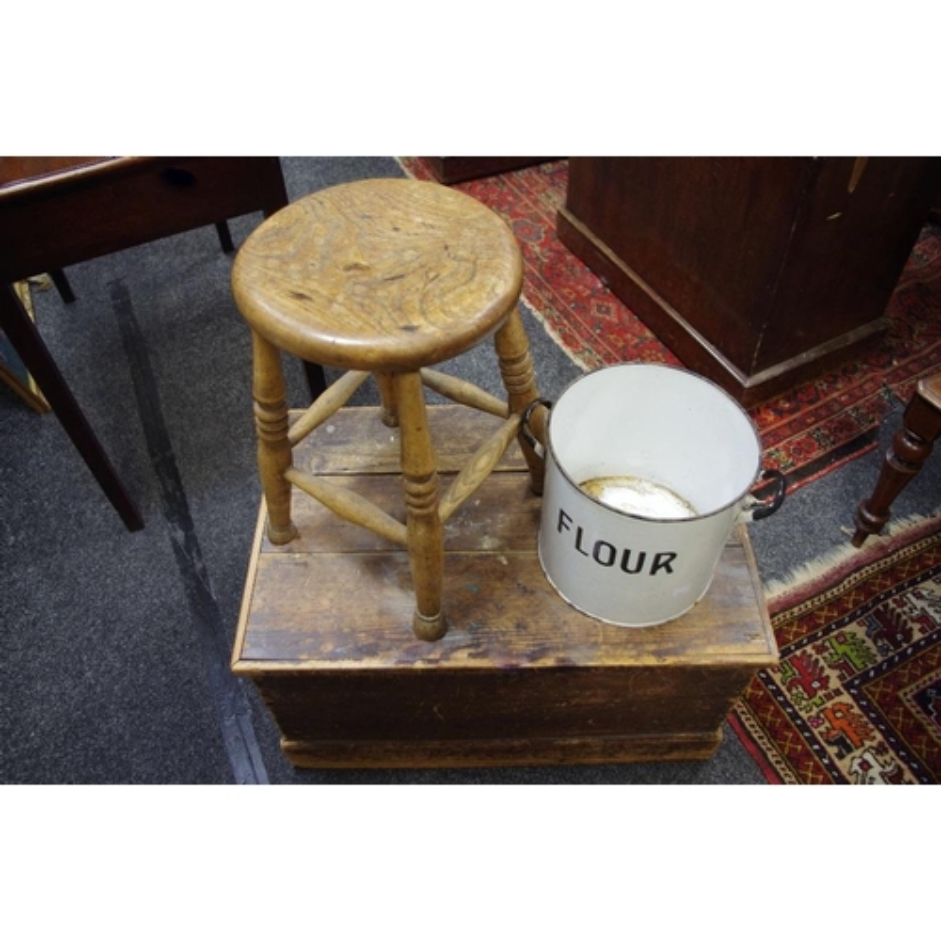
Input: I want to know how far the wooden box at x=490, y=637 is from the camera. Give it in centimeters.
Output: The wooden box at x=490, y=637 has a depth from the camera of 159.3 cm.
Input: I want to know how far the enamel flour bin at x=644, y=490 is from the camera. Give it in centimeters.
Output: The enamel flour bin at x=644, y=490 has a depth from the camera of 170.7 cm.
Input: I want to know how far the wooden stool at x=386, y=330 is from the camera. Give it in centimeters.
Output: The wooden stool at x=386, y=330 has a depth from the camera of 131.4 cm.
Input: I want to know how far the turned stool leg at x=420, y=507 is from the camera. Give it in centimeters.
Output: The turned stool leg at x=420, y=507 has a depth from the camera of 143.9 cm.
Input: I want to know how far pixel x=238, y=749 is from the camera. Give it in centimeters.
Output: Pixel x=238, y=749 has a depth from the camera of 185.3 cm.
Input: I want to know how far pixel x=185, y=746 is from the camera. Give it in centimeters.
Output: Pixel x=185, y=746 has a depth from the camera of 185.8 cm.
